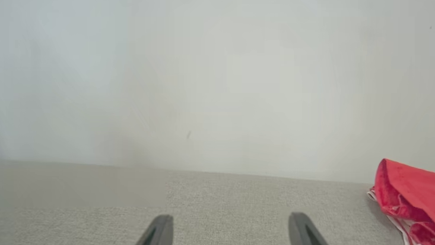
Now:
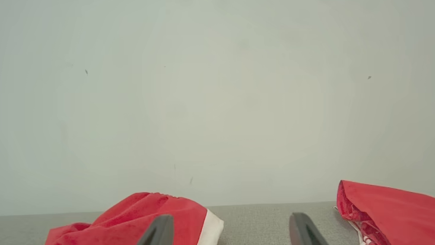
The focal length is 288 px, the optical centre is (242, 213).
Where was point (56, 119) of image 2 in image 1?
[22, 38]
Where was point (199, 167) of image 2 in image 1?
[197, 121]
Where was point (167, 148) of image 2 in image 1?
[159, 92]
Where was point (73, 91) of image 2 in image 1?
[43, 2]
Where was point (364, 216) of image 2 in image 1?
[417, 214]
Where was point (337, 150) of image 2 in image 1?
[372, 119]
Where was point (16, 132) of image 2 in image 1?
out of view
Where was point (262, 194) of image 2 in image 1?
[271, 163]
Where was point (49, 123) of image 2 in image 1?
[13, 43]
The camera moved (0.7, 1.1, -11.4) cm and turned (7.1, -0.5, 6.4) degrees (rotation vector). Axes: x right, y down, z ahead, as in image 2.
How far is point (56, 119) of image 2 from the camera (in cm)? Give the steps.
Match in image 1: (22, 38)
Lens distortion: too large to triangulate
Estimated depth ≈ 62.9 cm
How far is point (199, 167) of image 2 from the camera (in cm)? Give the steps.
Match in image 1: (197, 121)
Lens distortion: small
With the camera's turn undone = (197, 121) rotated by (-7.1, 0.5, -6.4) degrees = (193, 164)
Parallax in x = 193 - 199 = -6 px, too small to triangulate
Estimated depth ≈ 66.4 cm
